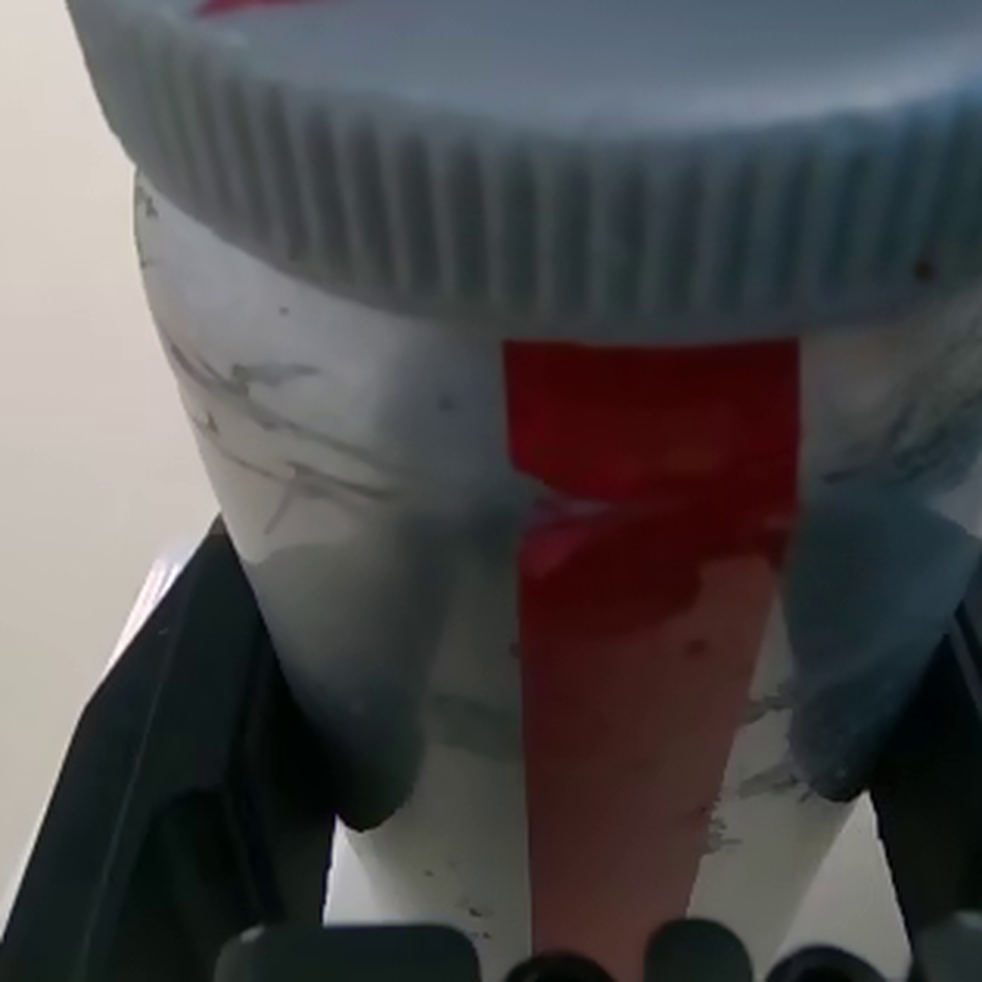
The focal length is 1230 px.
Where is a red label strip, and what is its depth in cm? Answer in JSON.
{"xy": [651, 591], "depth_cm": 6.5}
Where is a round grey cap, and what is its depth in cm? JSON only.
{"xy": [560, 13], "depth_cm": 4.8}
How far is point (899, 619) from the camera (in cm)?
7.4
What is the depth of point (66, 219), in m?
0.376
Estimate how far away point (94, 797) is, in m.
0.078
